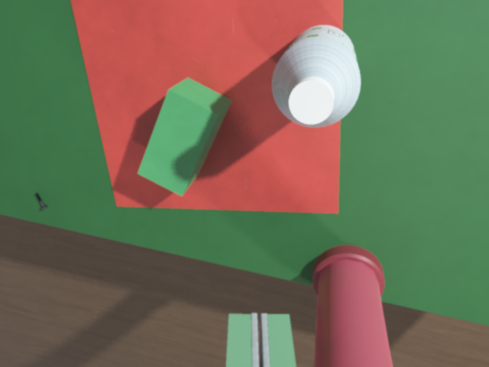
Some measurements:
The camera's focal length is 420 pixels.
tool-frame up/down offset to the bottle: Up by 0.022 meters.
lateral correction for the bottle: Right.
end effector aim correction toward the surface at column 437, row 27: Right by 0.185 meters, then up by 0.041 meters.
